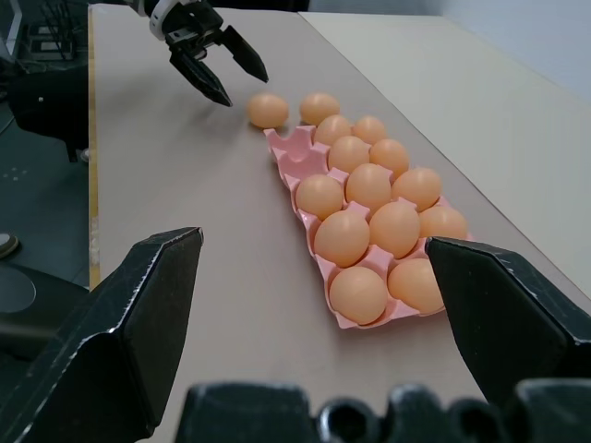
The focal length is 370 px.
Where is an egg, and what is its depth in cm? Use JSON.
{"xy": [357, 293], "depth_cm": 23.9}
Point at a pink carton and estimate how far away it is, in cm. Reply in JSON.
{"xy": [300, 159], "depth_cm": 37.1}
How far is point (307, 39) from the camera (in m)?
0.673
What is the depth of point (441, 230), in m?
0.288
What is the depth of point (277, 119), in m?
0.419
